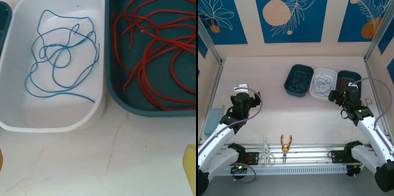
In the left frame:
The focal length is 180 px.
Check the distance from my fingertips to the white bin at (47,119). 209 millimetres
